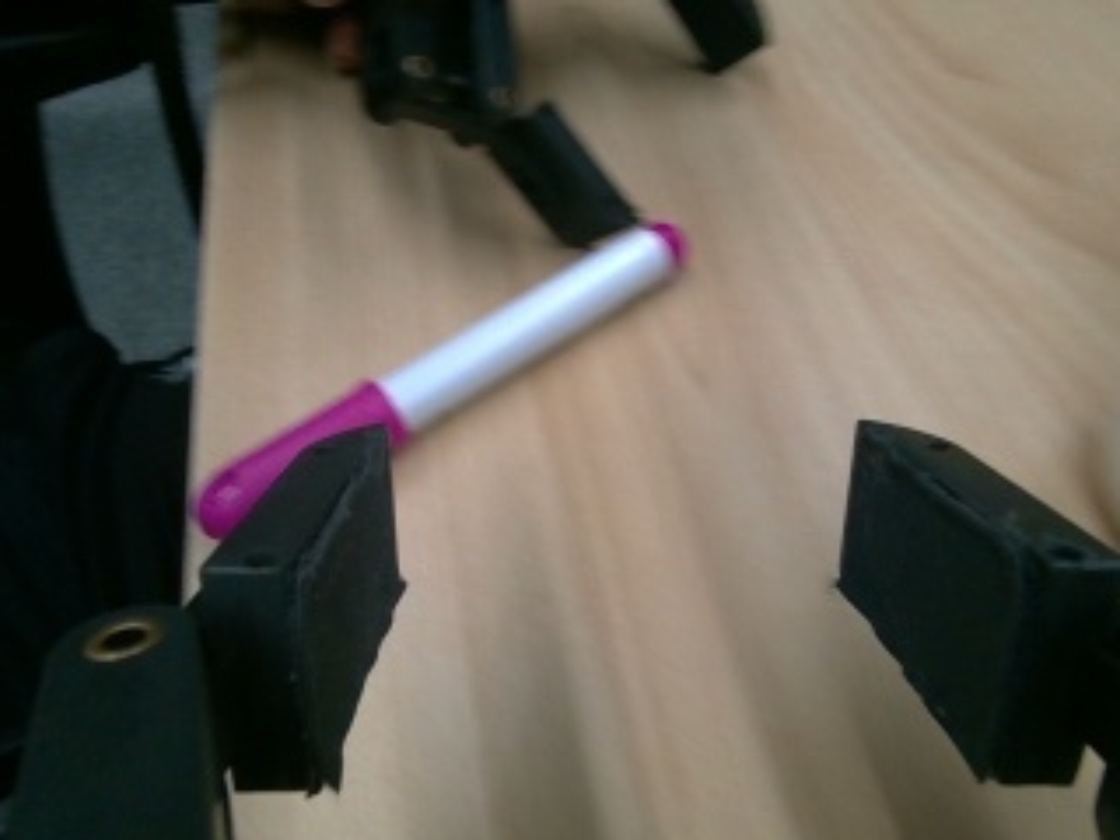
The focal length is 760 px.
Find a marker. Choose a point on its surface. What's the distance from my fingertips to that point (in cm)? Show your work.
Where the fingertips would meet: at (615, 464), depth ≈ 11.2 cm
Marker: at (404, 400), depth ≈ 16.9 cm
Forward = object depth - fingertip depth = 16.9 - 11.2 = 5.7 cm
Right of the fingertips ≈ -4.2 cm
Down from the fingertips ≈ -1.1 cm
Total distance = √(forward² + right² + down²) = √(5.7² + (-4.2)² + (-1.1)²) = 7.2 cm
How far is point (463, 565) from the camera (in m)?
0.16
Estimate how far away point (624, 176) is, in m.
0.23
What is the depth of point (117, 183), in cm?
116.3
